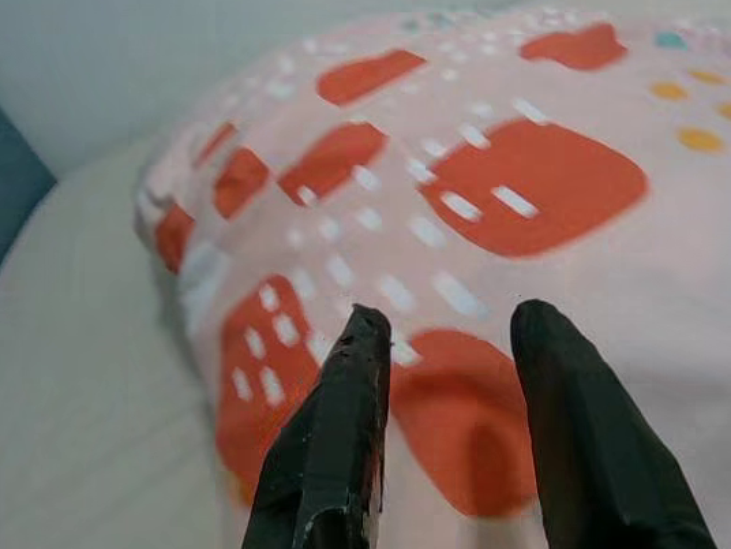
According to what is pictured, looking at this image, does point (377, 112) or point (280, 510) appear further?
point (377, 112)

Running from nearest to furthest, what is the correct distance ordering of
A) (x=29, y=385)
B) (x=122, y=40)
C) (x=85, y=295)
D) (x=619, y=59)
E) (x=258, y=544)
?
(x=258, y=544), (x=619, y=59), (x=29, y=385), (x=85, y=295), (x=122, y=40)

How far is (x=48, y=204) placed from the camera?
2.769 ft

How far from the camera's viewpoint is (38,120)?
0.896m

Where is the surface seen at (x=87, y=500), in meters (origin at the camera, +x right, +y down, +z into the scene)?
(-0.188, 0.153, 0.384)

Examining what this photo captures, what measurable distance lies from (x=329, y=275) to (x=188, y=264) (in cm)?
13.5

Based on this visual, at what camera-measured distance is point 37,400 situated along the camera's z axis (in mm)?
486

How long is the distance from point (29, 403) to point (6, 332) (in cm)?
14.1

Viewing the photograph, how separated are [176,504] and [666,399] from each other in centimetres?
31.3

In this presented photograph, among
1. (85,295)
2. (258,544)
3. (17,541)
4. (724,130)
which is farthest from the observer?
(85,295)

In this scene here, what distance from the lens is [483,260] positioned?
0.176 meters

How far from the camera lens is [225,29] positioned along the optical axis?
860 millimetres

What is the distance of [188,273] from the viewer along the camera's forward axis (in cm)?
30.8

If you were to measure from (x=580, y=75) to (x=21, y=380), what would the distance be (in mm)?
526

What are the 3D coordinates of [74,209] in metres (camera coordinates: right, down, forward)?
(-0.410, -0.092, 0.799)

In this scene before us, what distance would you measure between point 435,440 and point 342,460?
88 mm

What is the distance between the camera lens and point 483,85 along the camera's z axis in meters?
0.256

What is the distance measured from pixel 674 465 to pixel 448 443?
0.088 meters

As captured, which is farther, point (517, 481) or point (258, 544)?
point (517, 481)

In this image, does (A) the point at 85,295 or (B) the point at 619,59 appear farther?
(A) the point at 85,295

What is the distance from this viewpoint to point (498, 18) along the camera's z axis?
33.7 cm

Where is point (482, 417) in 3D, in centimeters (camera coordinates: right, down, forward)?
(3.2, 3.9, 15.0)

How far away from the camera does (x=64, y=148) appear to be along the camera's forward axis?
3.012 ft
